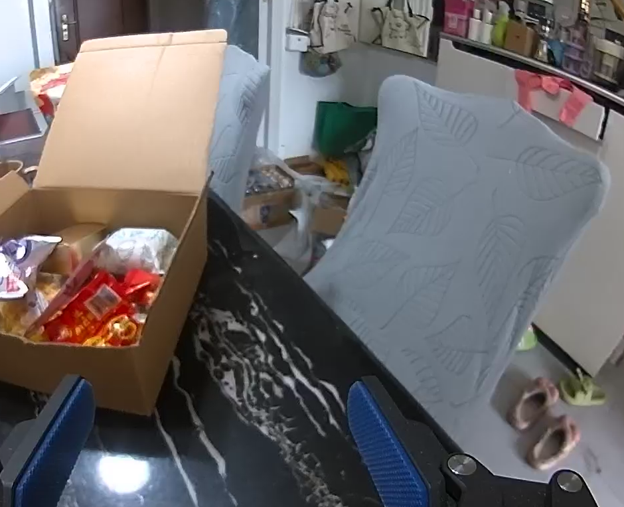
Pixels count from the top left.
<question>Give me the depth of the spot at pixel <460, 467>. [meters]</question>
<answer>0.081</answer>
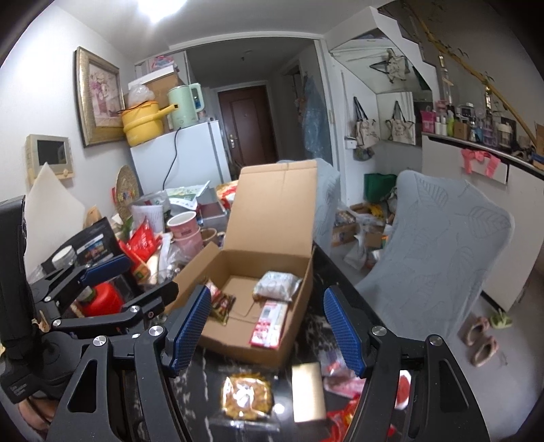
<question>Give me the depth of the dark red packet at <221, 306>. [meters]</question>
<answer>0.436</answer>
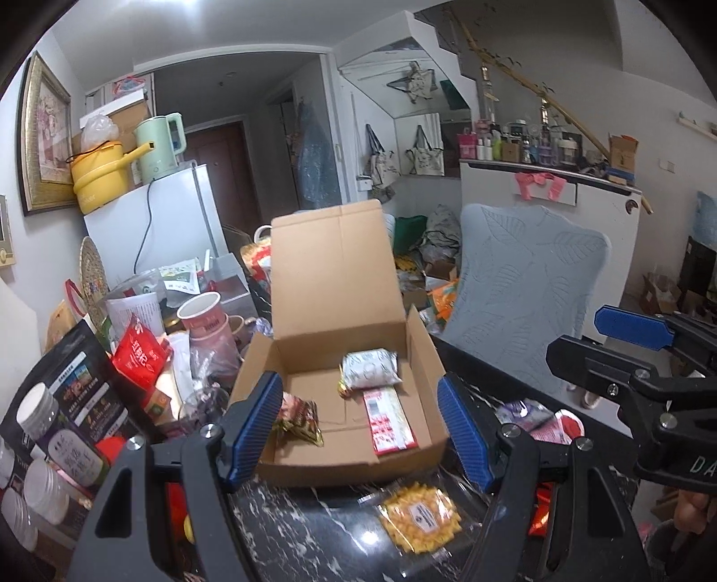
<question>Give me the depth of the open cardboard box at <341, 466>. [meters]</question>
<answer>0.254</answer>
